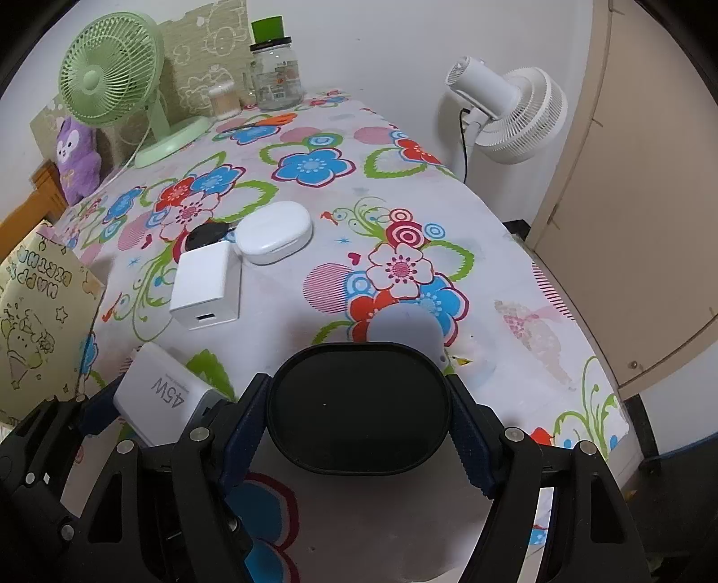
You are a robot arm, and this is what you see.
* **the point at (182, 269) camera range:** 14.8 cm.
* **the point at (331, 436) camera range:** 9.6 cm.
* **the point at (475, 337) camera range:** 14.1 cm.
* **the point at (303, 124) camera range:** 32.2 cm.
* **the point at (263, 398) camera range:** 10.2 cm.
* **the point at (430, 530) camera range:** 9.0 cm.
